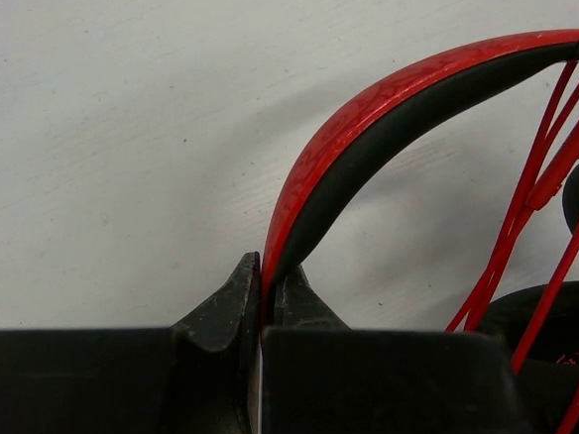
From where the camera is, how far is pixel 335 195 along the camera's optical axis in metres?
0.10

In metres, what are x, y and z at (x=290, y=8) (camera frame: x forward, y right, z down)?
(0.247, 0.001, -0.132)

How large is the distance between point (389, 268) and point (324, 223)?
14.5 cm

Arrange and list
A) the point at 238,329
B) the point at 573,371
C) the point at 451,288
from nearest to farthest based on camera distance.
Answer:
the point at 238,329 < the point at 573,371 < the point at 451,288

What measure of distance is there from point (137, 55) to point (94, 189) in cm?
8.9

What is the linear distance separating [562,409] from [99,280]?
244mm

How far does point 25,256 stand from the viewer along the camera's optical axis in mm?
241

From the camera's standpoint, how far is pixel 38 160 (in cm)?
24.3

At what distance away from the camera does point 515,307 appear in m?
0.19

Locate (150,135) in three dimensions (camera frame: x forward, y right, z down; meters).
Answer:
(0.244, -0.087, -0.051)

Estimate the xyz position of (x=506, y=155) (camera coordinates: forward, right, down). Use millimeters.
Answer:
(242, 136, -39)

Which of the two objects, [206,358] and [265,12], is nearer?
[206,358]

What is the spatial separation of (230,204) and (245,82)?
77mm

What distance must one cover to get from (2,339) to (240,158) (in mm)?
214

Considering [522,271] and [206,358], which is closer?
[206,358]

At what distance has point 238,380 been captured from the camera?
7.1cm

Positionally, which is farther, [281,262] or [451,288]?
[451,288]

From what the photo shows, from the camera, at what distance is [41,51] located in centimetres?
24.6

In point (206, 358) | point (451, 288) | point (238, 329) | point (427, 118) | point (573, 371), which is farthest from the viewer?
point (451, 288)

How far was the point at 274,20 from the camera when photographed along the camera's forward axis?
0.808 feet

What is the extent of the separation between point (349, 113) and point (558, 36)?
0.06m

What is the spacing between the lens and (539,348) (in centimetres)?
17.2

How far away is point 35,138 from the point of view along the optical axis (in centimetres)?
24.4
